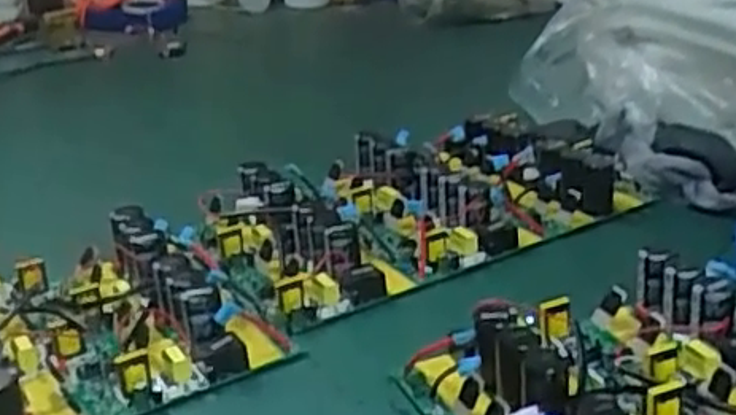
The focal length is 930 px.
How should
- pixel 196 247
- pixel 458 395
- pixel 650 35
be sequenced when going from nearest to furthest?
1. pixel 458 395
2. pixel 196 247
3. pixel 650 35

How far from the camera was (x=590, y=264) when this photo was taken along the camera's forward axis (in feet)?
2.810

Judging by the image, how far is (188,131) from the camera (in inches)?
67.23

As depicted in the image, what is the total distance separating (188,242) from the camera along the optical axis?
0.831 metres

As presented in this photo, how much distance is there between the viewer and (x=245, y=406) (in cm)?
66.9

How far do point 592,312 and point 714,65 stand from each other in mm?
484

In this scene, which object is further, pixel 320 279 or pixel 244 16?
pixel 244 16

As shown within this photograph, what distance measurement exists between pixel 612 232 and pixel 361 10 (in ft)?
4.052

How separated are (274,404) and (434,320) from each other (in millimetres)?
155

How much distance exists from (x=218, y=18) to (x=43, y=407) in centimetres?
152.9

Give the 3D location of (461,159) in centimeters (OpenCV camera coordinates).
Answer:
(10.3, -5.3, 102.3)

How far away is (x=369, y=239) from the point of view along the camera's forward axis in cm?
87.6

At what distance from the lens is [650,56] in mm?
1196

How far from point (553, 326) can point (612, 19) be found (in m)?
0.671

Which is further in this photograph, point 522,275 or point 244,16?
point 244,16

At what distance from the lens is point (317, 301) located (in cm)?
76.8

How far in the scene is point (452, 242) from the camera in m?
0.830

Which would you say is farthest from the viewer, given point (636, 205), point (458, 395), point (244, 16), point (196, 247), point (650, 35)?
point (244, 16)

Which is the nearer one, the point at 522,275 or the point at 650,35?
the point at 522,275

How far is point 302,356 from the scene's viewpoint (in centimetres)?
71.4

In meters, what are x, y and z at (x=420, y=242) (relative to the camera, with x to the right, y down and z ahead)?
(0.047, 0.031, 0.839)

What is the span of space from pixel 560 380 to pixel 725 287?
153 mm

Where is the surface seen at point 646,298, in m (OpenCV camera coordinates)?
(0.214, 0.070, 0.718)
